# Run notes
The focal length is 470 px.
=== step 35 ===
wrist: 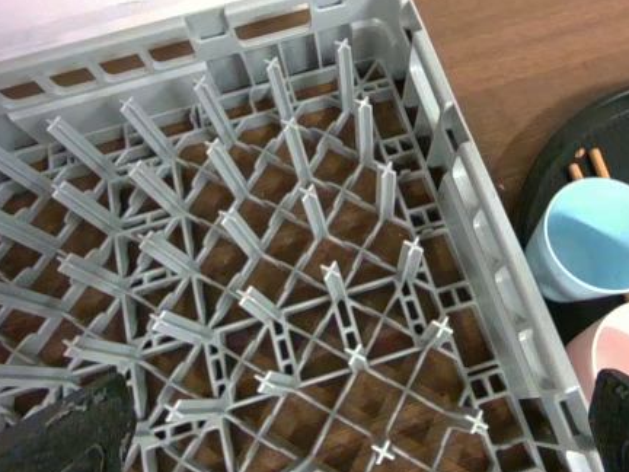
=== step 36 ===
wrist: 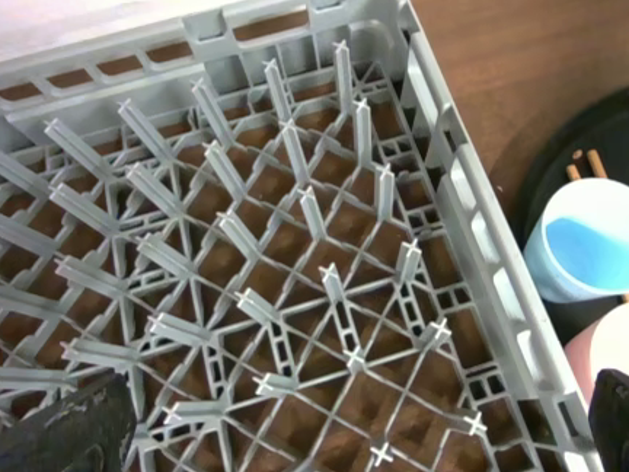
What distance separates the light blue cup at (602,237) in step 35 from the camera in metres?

0.319 metres from the camera.

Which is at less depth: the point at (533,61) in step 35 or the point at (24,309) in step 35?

The nearer one is the point at (24,309) in step 35.

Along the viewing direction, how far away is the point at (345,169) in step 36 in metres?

It's 0.403 metres away.

